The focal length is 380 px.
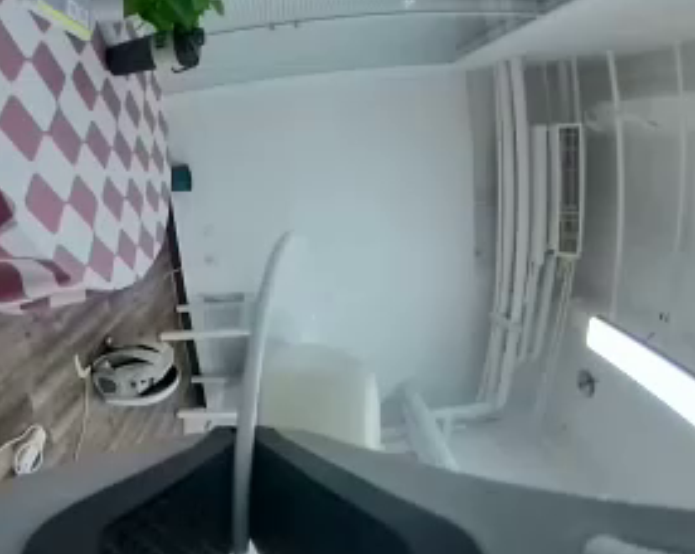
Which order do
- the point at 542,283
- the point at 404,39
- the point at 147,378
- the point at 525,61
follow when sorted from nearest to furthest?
1. the point at 147,378
2. the point at 404,39
3. the point at 525,61
4. the point at 542,283

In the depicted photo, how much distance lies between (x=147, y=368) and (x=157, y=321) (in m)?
1.005

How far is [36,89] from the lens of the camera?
0.387 meters

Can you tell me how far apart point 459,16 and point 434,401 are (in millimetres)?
3391

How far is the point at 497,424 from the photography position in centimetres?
369.1

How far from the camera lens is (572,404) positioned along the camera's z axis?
3.307 meters

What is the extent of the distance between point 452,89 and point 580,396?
2825 mm

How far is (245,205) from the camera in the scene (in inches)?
117.43

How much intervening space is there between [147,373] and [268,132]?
2.041 meters

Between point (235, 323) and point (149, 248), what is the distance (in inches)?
91.68

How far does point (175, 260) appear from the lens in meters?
3.035

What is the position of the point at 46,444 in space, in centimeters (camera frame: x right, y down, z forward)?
(-117.3, 72.4, 116.9)

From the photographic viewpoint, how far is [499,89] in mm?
2697

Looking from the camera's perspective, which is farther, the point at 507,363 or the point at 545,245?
the point at 507,363

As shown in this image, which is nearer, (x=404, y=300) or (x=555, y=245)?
(x=555, y=245)

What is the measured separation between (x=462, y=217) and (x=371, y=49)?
5.656 feet

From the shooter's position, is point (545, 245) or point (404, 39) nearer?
point (404, 39)

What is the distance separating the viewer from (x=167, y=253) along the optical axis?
2.917 meters

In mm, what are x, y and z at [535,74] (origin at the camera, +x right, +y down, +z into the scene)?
(1603, -1599, 2856)

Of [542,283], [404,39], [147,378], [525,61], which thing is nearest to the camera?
[147,378]

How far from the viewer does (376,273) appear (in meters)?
3.364

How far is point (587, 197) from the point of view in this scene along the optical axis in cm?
302.2

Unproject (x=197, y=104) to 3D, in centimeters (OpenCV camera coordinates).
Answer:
(-113.3, -137.1, 263.5)
